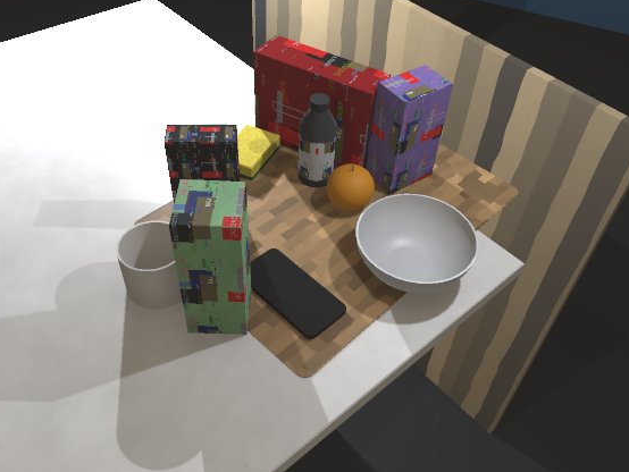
What's the camera's distance to the bowl at (416, 242)?
a. 927 millimeters
b. 653 millimeters
Answer:
a
How far off is the box at (212, 254) from whoever took this picture?
a. 370 millimeters
b. 105 millimeters
c. 695 millimeters
d. 198 millimeters
Answer:
c
I'd like the distance from the camera to pixel (386, 59).
a. 1356 millimeters
b. 462 millimeters
c. 792 millimeters
Answer:
a
How far is the sponge at (254, 150) from where the picture was taken?
a. 1025 millimeters
b. 1656 millimeters
c. 634 millimeters
Answer:
a
Measured from the camera, is pixel (185, 378) farther than pixel (424, 116)?
a. Yes
b. No
Answer:
b
Along the viewing direction, how far away is pixel (261, 85)?
a. 1601 millimeters
b. 642 millimeters
c. 2529 millimeters
d. 1014 millimeters
Answer:
d
Please tell me the depth of pixel (231, 306) as seen from the camera.
a. 362 millimeters
b. 765 millimeters
c. 3407 millimeters
d. 1614 millimeters
Answer:
b
